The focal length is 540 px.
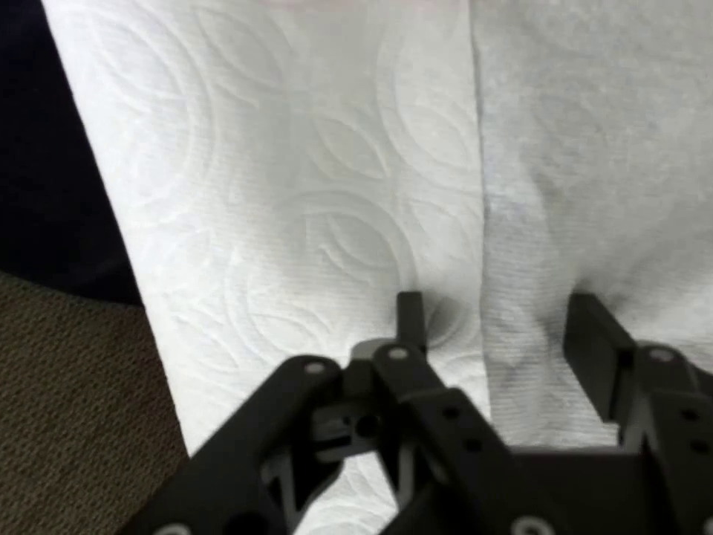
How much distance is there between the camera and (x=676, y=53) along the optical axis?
0.135 metres

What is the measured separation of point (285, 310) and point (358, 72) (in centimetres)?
6.9

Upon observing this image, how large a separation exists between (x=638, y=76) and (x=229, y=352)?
0.454ft

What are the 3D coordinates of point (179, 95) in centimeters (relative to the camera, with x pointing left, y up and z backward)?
(4.4, 4.3, -14.0)

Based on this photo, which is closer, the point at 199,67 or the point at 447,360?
the point at 199,67

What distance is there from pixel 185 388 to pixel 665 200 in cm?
15.4

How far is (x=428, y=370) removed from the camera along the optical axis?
0.117 m

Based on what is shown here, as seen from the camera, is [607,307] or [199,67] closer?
[199,67]

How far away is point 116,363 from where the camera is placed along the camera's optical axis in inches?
10.14

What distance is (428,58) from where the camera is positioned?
0.134 meters

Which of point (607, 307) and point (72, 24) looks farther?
point (607, 307)

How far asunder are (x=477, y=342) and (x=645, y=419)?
0.068 meters

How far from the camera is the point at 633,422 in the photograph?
111 millimetres

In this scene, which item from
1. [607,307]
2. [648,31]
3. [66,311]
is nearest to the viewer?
[648,31]

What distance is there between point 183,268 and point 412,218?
0.220 feet

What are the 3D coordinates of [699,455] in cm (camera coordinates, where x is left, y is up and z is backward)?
(-5.3, -2.9, -8.2)

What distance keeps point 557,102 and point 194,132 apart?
95mm

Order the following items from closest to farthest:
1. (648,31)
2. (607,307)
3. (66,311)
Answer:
(648,31), (607,307), (66,311)

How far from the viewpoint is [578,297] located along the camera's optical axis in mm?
157

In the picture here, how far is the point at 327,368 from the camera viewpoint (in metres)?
0.117

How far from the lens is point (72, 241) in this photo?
0.229m

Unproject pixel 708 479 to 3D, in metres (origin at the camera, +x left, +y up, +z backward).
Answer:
(-0.050, -0.030, -0.075)

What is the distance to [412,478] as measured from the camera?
0.103 m
